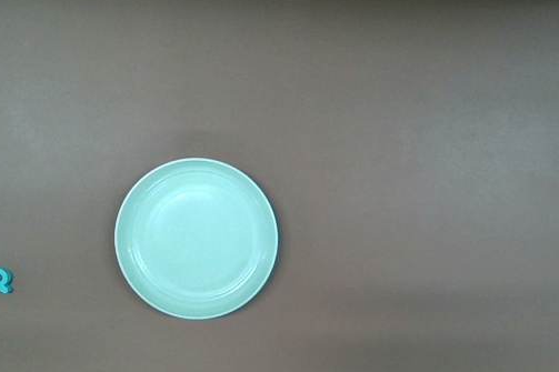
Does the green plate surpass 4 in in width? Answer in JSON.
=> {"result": true}
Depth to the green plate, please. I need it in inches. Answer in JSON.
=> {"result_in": 21.5}
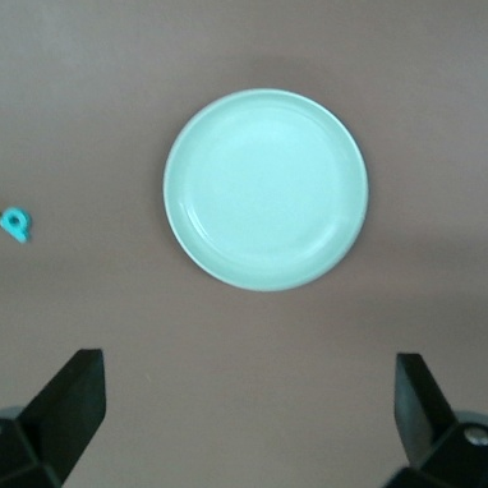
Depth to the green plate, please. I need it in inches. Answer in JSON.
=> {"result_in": 19.9}
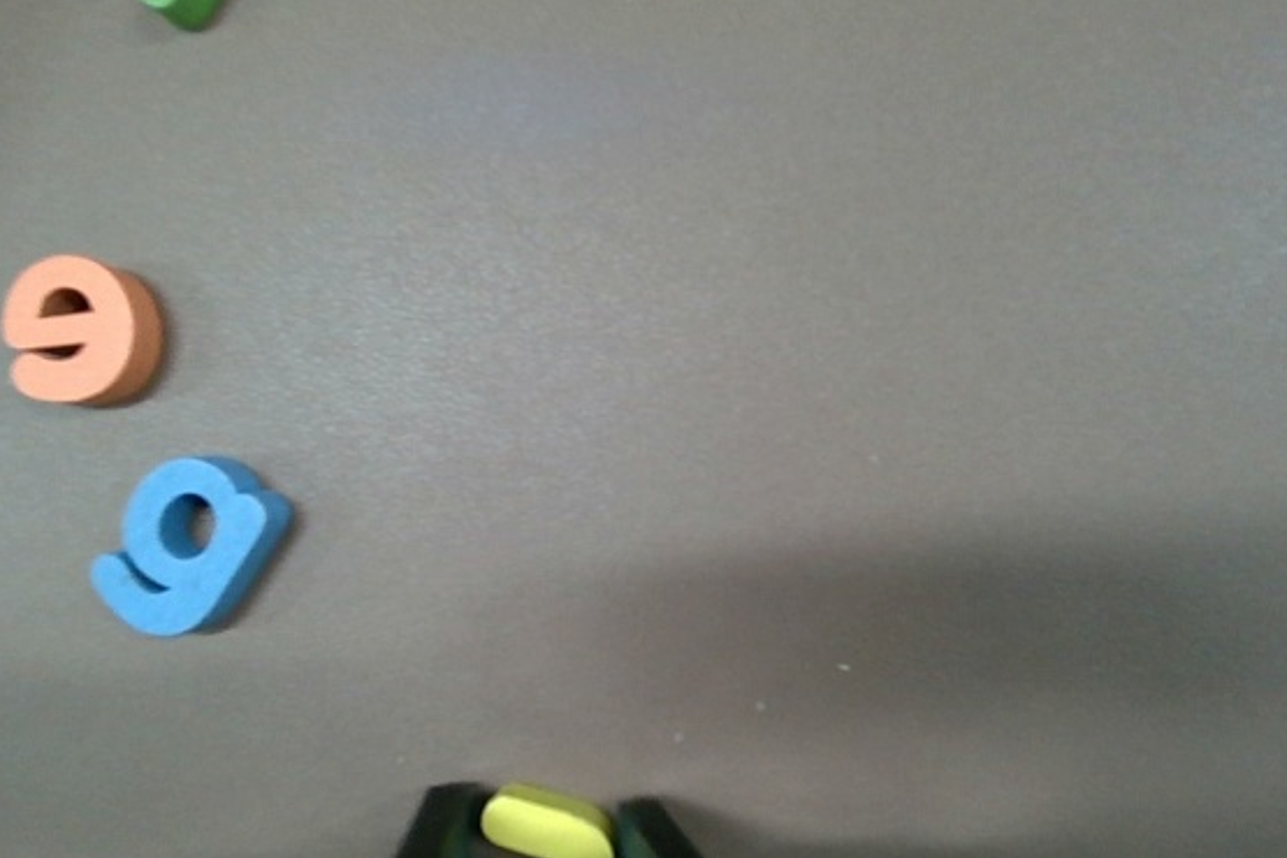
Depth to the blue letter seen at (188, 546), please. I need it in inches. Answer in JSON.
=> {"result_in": 6.4}
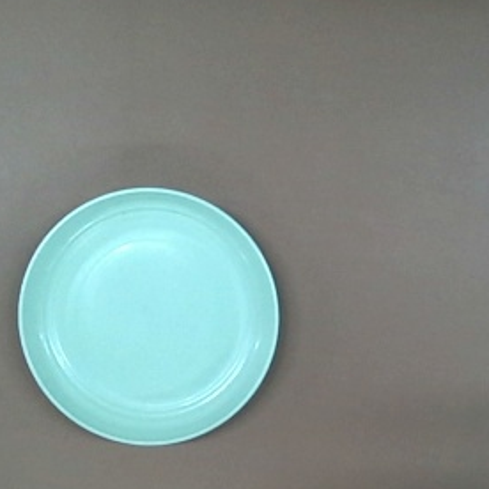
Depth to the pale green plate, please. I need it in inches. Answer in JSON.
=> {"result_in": 21.5}
